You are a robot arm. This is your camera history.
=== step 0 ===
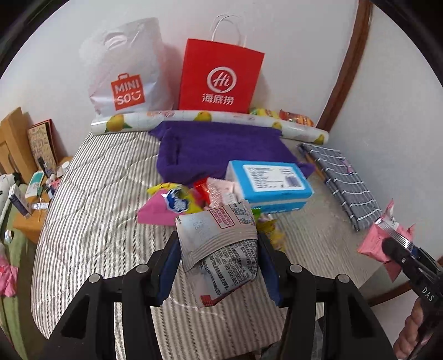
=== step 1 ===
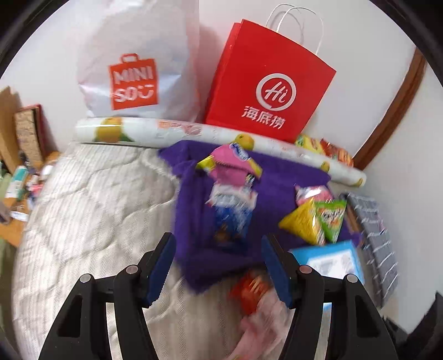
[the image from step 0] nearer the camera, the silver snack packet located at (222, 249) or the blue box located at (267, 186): silver snack packet
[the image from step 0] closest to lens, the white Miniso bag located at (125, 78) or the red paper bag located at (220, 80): white Miniso bag
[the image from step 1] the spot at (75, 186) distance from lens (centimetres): 19.8
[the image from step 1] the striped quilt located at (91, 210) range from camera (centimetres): 18.9
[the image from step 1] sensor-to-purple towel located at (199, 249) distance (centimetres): 17.3
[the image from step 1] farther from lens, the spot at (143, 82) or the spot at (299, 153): spot at (299, 153)
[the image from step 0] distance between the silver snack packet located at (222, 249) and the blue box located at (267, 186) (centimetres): 20.6
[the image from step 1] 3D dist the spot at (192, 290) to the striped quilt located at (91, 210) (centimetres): 17.2
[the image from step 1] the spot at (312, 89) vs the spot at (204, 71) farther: spot at (204, 71)
